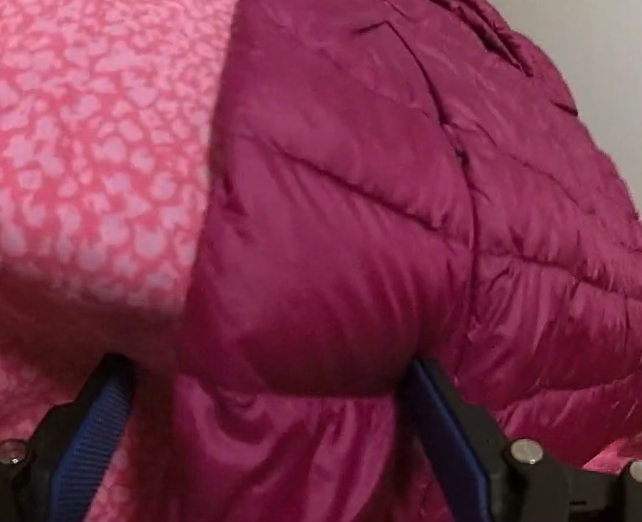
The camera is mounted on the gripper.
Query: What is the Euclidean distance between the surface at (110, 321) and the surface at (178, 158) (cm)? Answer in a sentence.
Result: The vector from the surface at (110, 321) to the surface at (178, 158) has a length of 3.7 centimeters.
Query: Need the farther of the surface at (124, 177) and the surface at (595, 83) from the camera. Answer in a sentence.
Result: For the surface at (124, 177) versus the surface at (595, 83), the deeper object is the surface at (595, 83).
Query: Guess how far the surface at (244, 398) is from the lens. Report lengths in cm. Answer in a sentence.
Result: The depth at the surface at (244, 398) is 8.4 centimeters.
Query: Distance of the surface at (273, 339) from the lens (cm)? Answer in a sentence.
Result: The estimated depth of the surface at (273, 339) from the camera is 8.5 centimeters.
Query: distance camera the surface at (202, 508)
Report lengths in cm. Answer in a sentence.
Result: The depth at the surface at (202, 508) is 7.7 centimeters.
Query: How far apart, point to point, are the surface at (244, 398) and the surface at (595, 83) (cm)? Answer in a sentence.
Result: The Euclidean distance from the surface at (244, 398) to the surface at (595, 83) measures 182.8 centimeters.
